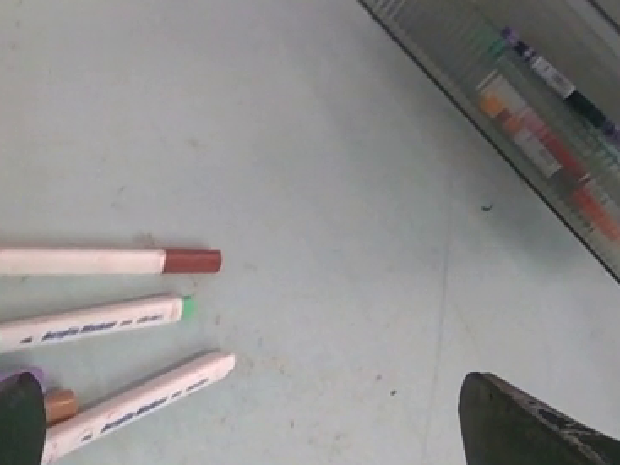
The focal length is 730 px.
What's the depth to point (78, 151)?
Roughly 14.3 inches

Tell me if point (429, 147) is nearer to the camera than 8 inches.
No

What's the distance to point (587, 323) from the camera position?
Roughly 19.1 inches

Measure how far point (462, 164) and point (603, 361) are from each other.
Roughly 6.2 inches

